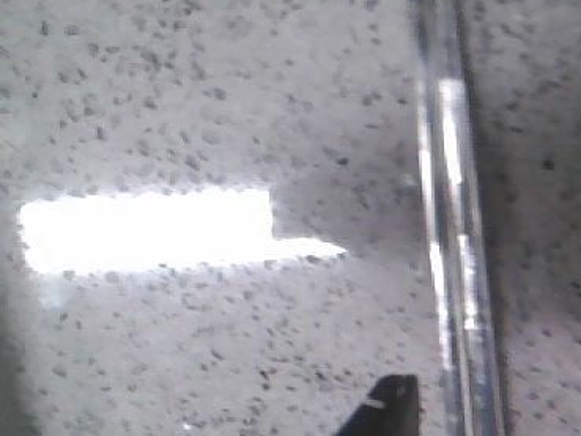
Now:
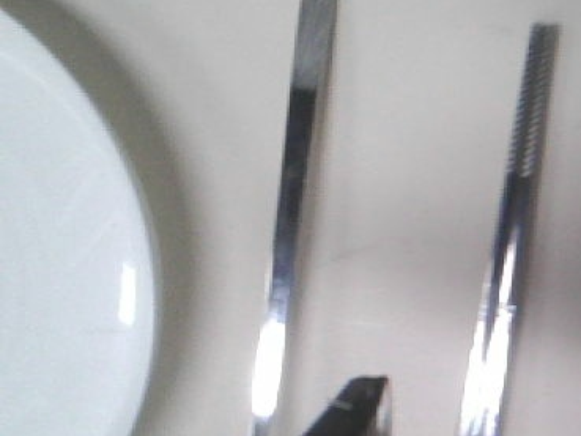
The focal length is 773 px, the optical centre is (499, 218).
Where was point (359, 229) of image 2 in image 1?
out of view
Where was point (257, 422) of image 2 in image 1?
out of view
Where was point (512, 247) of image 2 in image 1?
out of view
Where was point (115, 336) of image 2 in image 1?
out of view
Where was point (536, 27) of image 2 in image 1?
out of view
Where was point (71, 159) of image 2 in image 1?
out of view
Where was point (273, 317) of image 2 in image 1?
out of view
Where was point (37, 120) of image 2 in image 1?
out of view
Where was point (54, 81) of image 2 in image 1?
out of view
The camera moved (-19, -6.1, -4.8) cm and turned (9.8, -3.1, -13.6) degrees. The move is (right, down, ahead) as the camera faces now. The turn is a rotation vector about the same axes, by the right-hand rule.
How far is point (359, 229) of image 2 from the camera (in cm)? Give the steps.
Same point in image 1: out of view, so can't triangulate
Depth ~ 21.7 cm
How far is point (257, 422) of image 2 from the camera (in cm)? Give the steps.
Same point in image 1: out of view, so can't triangulate
Depth ~ 22.2 cm
